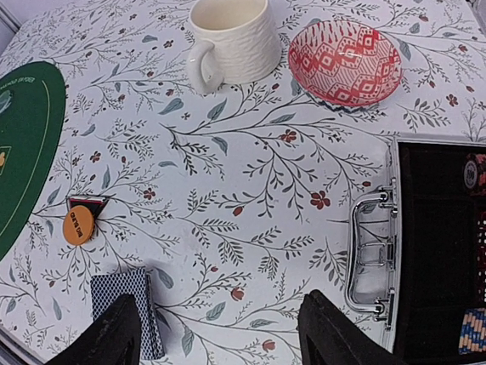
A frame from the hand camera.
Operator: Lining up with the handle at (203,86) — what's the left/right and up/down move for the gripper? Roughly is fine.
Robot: 13mm left, 28mm up
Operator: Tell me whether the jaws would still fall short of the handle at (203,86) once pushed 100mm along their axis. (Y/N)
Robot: Y
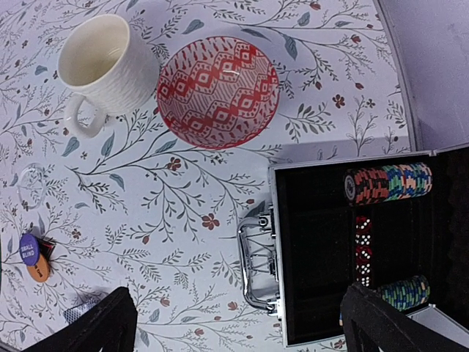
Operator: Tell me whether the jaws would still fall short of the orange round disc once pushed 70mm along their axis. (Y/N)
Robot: Y
